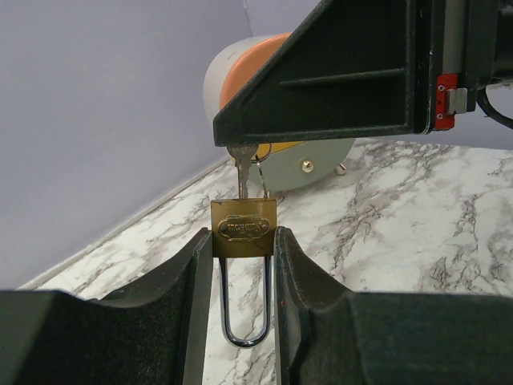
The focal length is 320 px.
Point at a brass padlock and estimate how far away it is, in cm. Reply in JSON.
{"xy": [244, 224], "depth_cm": 14.2}
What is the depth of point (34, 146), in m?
0.496
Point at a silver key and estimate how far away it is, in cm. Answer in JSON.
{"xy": [243, 154], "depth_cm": 14.5}
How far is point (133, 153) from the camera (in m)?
0.621
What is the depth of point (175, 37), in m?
0.633
